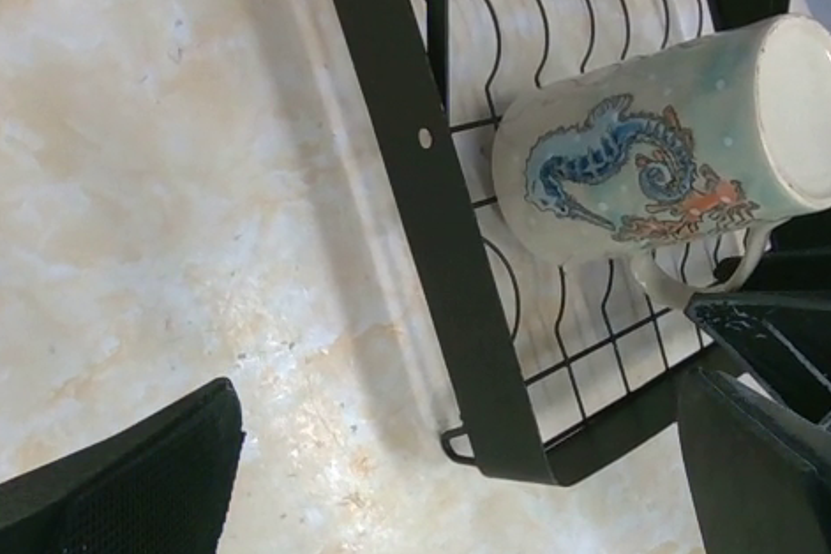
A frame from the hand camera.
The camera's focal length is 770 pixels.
> Were the mug exchanged with an item placed at the very middle of the picture, in which direction, right or left, would the item be carried?
A. left
B. right
B
> Suppose a sheet of paper hides the photo's left half. Would most of the mug be hidden?
A. no
B. yes
A
